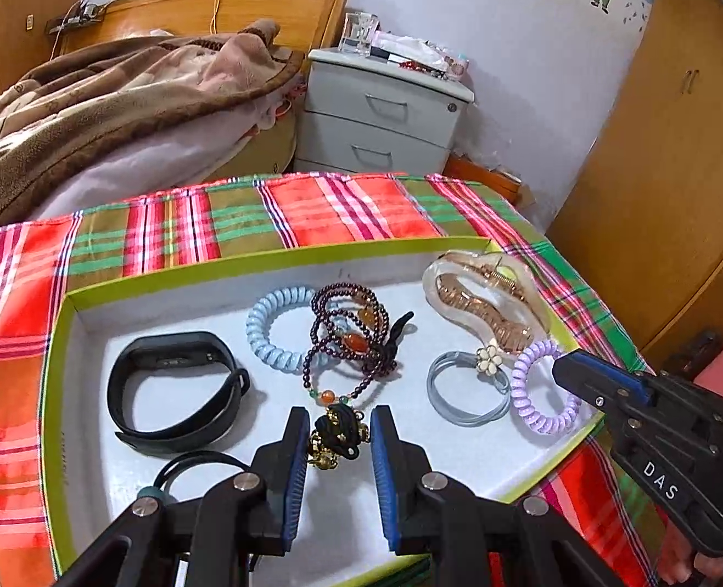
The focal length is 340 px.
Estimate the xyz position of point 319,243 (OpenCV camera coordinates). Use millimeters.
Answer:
(-28, -34, 225)

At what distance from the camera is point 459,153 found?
3.444ft

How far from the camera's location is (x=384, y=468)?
0.082 m

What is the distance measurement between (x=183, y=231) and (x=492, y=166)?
1101 mm

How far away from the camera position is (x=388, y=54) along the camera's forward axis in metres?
0.775

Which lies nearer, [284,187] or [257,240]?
[257,240]

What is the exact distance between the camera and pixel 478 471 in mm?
142

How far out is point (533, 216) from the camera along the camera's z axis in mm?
1279

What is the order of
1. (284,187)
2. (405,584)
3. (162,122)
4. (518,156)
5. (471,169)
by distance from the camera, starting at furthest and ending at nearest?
(518,156) → (471,169) → (162,122) → (284,187) → (405,584)

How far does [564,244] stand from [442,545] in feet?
4.480

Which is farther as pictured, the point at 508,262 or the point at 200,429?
the point at 508,262

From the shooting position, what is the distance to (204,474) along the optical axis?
4.37 inches

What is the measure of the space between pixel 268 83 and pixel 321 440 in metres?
0.666

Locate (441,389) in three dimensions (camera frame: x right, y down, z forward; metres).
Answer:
(0.043, 0.050, 0.171)

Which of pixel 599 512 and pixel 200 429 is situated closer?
pixel 200 429

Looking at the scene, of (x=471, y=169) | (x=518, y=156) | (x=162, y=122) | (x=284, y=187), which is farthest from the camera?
(x=518, y=156)

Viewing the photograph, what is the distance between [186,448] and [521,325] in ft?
0.621

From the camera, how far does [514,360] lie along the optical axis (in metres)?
0.189

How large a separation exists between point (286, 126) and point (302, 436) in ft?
2.692

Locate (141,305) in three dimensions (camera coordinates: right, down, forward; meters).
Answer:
(-0.110, 0.003, 0.144)

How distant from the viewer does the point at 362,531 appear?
0.111m

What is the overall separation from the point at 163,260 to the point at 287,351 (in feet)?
0.349

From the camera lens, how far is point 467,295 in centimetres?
20.7
